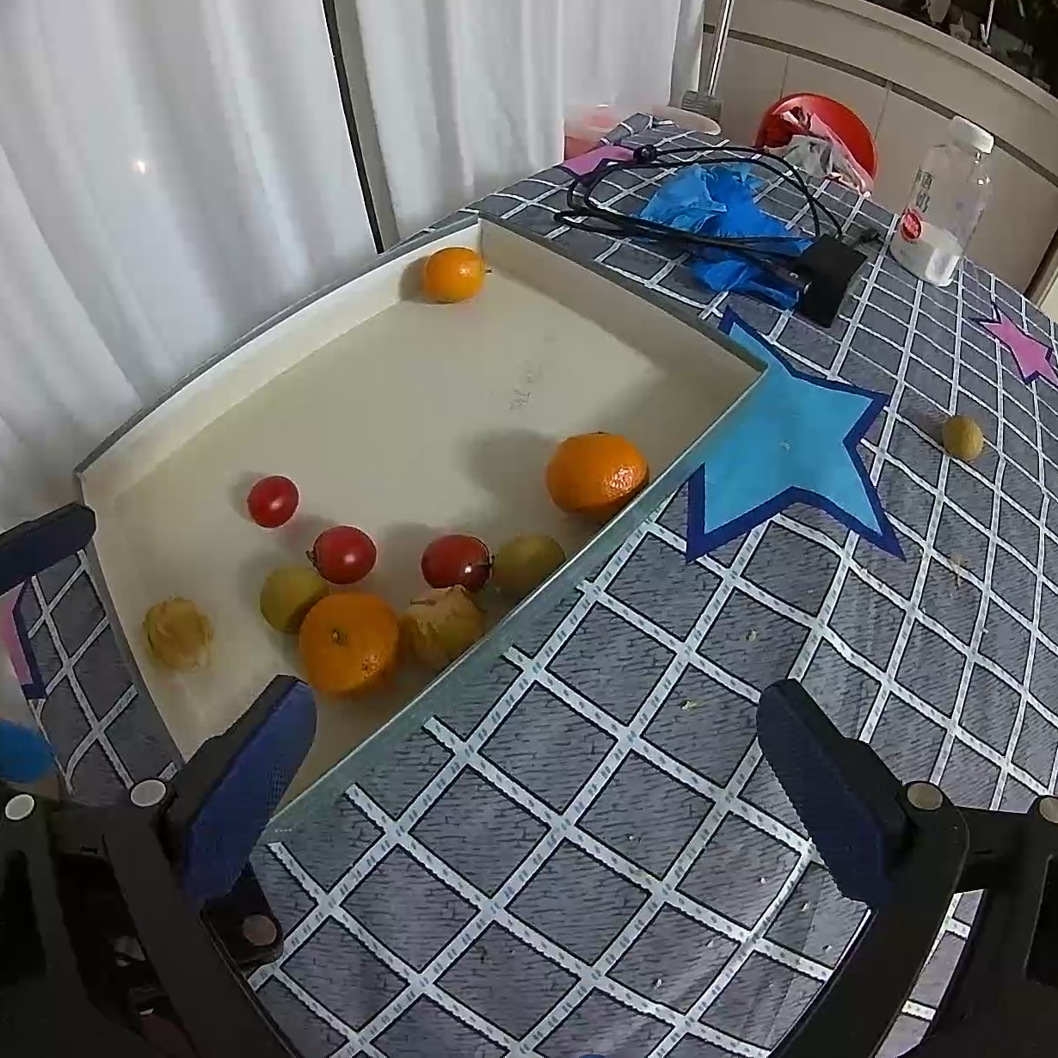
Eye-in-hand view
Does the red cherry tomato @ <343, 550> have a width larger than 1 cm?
yes

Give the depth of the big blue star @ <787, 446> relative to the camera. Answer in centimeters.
The camera is 23.6 cm from the big blue star @ <787, 446>.

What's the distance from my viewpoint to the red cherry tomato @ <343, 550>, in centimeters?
Its depth is about 18.7 cm.

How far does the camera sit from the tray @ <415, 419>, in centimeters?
About 24.4 cm.

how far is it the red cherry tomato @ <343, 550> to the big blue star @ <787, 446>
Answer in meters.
~0.206 m

